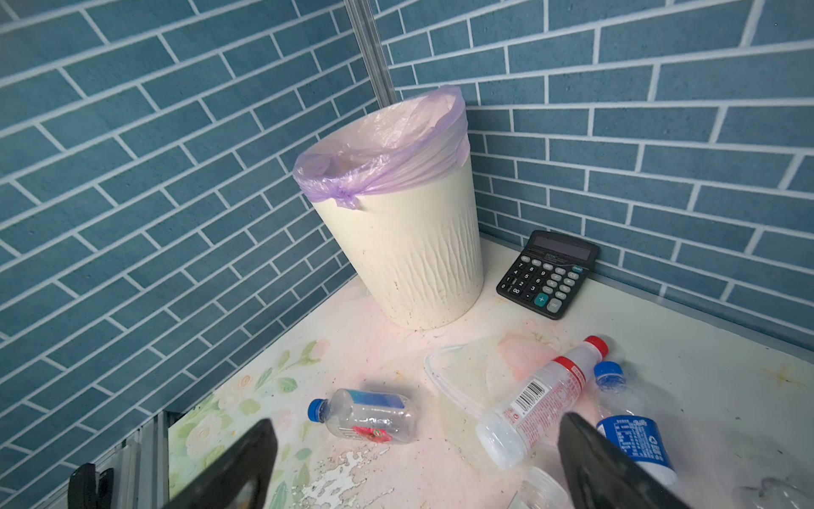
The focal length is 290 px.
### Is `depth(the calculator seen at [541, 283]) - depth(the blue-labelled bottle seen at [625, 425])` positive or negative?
positive

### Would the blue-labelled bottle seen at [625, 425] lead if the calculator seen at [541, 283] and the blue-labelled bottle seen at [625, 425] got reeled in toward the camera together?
yes

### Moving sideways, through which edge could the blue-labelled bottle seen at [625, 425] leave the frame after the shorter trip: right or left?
right

